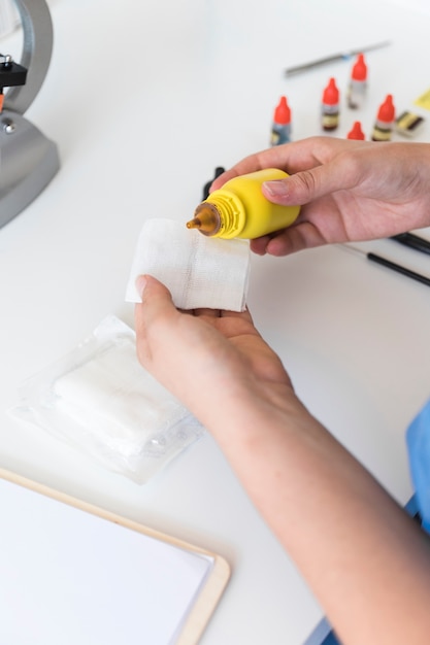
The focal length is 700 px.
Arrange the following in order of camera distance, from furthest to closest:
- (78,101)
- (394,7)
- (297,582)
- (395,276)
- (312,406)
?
(394,7) → (78,101) → (395,276) → (312,406) → (297,582)

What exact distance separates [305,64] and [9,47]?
47cm

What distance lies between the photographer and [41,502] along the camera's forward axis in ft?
1.98

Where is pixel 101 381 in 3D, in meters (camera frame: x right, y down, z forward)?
(-0.11, 0.06, 0.67)

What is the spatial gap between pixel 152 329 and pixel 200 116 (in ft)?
1.69

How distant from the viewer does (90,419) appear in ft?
2.12

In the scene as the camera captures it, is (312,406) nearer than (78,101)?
Yes

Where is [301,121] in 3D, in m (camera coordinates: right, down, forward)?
(0.13, -0.29, 1.02)

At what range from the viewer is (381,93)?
107 cm

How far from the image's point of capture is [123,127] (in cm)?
101

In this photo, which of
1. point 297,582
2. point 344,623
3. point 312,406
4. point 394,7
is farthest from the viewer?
point 394,7

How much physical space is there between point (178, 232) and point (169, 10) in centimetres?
70

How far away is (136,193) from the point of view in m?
0.91

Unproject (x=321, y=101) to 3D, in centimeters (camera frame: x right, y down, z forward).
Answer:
(16, -33, 104)

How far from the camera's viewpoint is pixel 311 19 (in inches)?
47.9

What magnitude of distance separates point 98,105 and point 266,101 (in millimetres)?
251

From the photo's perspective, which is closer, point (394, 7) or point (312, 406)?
point (312, 406)

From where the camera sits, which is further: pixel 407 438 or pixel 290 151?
pixel 290 151

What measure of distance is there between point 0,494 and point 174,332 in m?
0.21

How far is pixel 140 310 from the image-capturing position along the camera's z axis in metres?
0.64

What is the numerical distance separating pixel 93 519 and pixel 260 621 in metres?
0.16

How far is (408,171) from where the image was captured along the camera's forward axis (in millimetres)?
762

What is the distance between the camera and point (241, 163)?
0.82 metres
